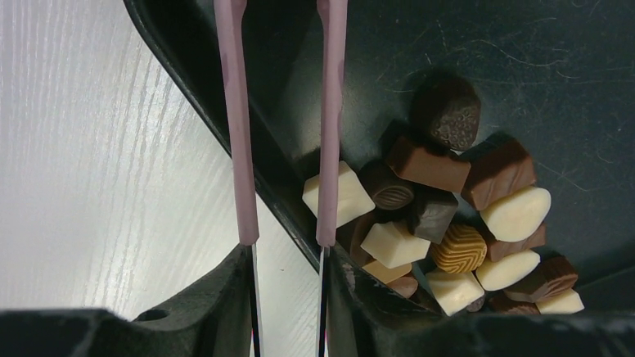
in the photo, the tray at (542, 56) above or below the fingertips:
above
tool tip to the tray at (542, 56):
0.14 metres
